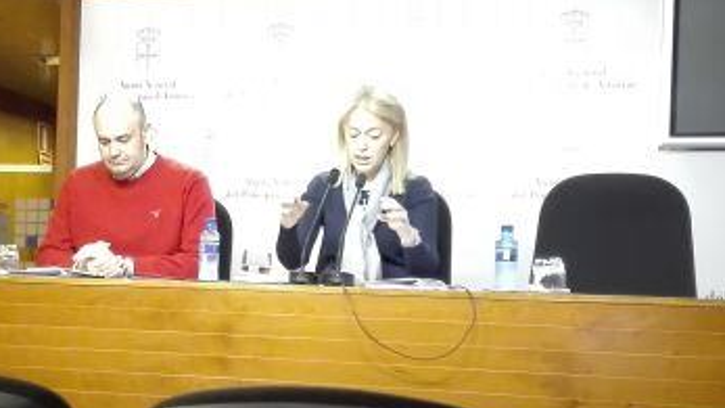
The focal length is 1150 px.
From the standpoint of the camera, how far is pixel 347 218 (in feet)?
12.1

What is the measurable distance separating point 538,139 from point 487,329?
2560mm

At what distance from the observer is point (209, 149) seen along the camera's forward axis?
5504mm

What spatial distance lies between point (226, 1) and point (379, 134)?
6.47 feet

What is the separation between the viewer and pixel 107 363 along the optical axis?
2.87 m

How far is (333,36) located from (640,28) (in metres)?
1.33

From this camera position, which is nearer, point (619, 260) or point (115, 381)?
point (115, 381)

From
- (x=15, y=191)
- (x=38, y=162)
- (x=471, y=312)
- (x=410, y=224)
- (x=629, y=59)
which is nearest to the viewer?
(x=471, y=312)

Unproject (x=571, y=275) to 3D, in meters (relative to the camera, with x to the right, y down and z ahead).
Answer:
(0.66, 0.23, 3.84)

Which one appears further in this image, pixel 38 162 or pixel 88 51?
pixel 38 162

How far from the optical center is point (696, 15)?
5194 millimetres

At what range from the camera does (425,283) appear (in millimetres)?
3109

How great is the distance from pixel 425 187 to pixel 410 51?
1687mm

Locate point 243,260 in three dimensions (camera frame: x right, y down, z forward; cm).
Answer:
(-57, 27, 545)

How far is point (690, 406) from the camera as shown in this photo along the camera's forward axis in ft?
8.89

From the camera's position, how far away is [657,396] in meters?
2.72

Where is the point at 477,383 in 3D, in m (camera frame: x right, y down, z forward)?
(0.27, 0.43, 2.79)

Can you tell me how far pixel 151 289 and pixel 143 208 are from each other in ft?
3.41

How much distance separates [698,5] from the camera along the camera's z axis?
5.20 metres

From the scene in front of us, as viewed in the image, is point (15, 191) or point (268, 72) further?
point (15, 191)

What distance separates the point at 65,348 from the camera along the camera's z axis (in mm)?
2891

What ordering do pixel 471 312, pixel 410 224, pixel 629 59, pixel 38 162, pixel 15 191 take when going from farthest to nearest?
pixel 38 162 → pixel 15 191 → pixel 629 59 → pixel 410 224 → pixel 471 312

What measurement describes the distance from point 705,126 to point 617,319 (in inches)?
102
